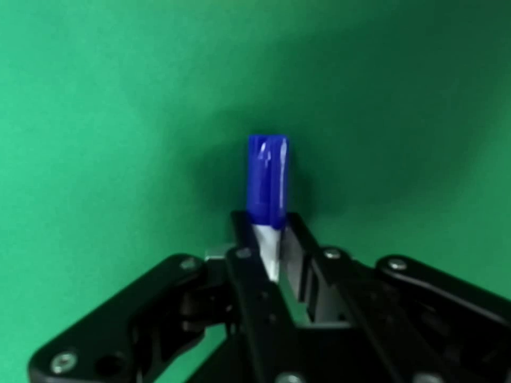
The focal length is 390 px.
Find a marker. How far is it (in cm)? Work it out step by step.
Location: (267, 147)
Edge pixels: (246, 207), (286, 208)
Size in pixels = sqrt((286 - 246)^2 + (208 - 207)^2) = 40 px
True size: about 1.6 cm
Depth = focal length * true size / size in pixels = 390 * 1.6 / 40 = 15.6 cm
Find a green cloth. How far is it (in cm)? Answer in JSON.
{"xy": [59, 115], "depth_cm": 16.3}
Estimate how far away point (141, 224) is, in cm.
17.6
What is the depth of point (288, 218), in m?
0.160
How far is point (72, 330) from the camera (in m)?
0.092
